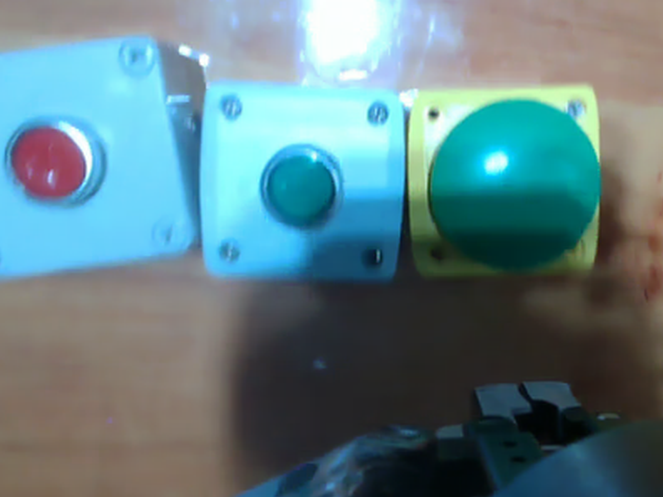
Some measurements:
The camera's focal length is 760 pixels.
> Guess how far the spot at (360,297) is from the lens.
35.8 centimeters.
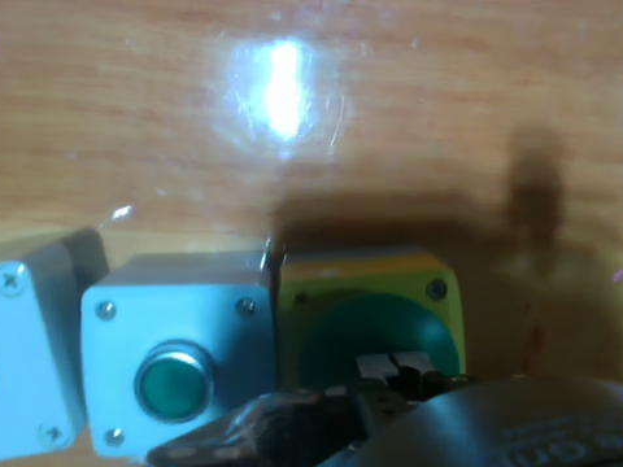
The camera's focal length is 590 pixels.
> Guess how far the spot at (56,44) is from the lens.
27.3 centimeters.
